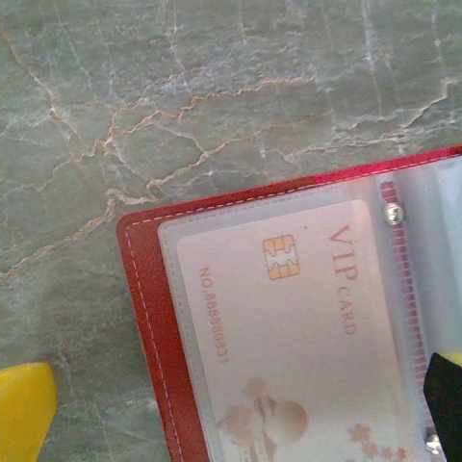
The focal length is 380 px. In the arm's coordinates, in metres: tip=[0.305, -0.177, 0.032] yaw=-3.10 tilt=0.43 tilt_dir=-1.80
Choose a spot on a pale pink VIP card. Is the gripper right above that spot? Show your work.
Pale pink VIP card: pixel (307, 327)
Spot straight below the gripper: (234, 356)
Gap right in the picture ~ 0.020 m
Gap up in the picture ~ 0.007 m
Picture right, in the arm's axes = (cos(yaw), sin(yaw)) = (cos(-3.10), sin(-3.10)) = (-0.999, -0.042)
Picture up, in the arm's axes = (-sin(yaw), cos(yaw)) = (0.042, -0.999)
Move = gap right * picture right + gap up * picture up = 0.020 * (-0.999, -0.042) + 0.007 * (0.042, -0.999) = (-0.020, -0.008) m
New position = tip + move = (0.305, -0.177) + (-0.020, -0.008) = (0.285, -0.185) m
Length of the move = sqrt((-0.020)**2 + (-0.008)**2) = 0.022 m
Lined up (within 0.02 m)? 0.022 >= 0.02, so no
